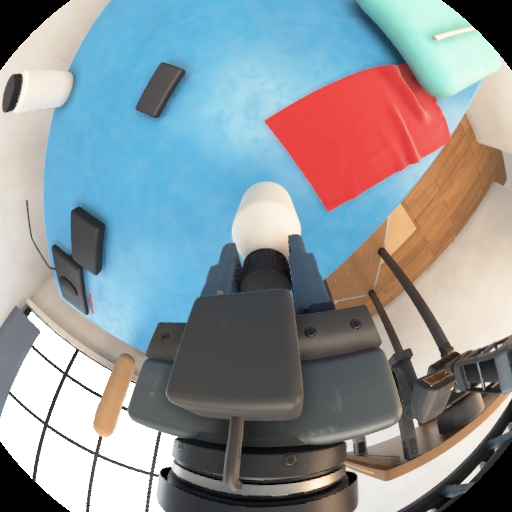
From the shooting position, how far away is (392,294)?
1595 mm

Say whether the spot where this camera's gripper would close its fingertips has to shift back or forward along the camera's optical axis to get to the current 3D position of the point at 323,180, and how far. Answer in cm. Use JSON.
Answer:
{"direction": "forward", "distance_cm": 23.3}

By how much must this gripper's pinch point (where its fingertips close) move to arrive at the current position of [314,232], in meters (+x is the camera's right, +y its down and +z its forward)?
(0.144, -0.058, 0.313)

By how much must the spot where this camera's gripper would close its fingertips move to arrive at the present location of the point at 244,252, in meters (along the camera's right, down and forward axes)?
(-0.017, -0.001, 0.009)

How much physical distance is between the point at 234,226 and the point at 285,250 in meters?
0.062

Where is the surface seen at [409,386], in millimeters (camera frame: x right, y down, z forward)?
(310, 264, 230)

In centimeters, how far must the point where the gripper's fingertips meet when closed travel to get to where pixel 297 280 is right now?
5.9

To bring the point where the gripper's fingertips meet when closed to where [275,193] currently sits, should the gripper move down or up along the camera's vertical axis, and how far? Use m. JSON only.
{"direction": "up", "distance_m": 0.069}

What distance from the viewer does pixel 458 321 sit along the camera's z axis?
874mm

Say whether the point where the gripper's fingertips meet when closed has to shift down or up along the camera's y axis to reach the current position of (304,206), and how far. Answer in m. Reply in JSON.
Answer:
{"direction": "up", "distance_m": 0.115}

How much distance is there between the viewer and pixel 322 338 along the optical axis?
0.198 ft

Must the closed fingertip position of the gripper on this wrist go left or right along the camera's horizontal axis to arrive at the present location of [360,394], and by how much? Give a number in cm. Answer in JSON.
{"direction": "right", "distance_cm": 2.4}

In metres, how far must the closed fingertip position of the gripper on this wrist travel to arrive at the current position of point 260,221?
0.030

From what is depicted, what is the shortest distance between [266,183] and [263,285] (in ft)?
0.543

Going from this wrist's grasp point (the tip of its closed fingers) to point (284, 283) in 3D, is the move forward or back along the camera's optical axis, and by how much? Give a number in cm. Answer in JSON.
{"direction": "back", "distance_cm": 2.6}

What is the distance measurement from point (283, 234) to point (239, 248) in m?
0.044

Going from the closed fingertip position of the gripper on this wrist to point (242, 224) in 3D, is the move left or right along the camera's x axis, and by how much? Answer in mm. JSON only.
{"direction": "left", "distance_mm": 19}

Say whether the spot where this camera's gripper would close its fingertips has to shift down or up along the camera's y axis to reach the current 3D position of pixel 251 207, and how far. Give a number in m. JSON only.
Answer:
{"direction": "up", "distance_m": 0.045}

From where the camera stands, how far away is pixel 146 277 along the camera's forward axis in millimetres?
588

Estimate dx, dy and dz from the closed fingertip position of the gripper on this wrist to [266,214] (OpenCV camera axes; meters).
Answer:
(0.003, -0.036, 0.014)
